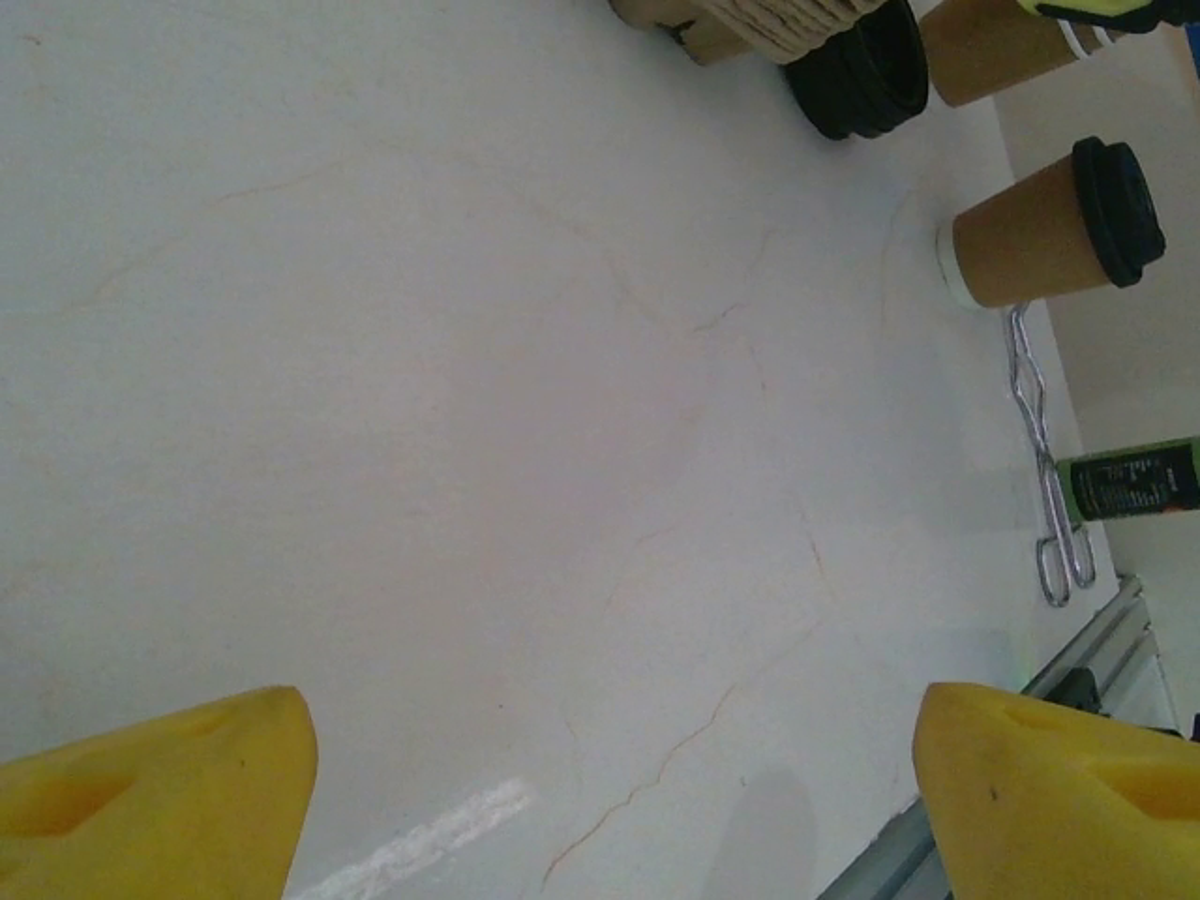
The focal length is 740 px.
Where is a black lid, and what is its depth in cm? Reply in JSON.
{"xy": [1120, 210], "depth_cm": 39.2}
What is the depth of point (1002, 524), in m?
0.457
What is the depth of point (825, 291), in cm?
36.3
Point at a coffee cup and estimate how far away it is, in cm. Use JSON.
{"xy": [1022, 242], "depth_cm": 43.1}
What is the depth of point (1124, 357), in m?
0.634
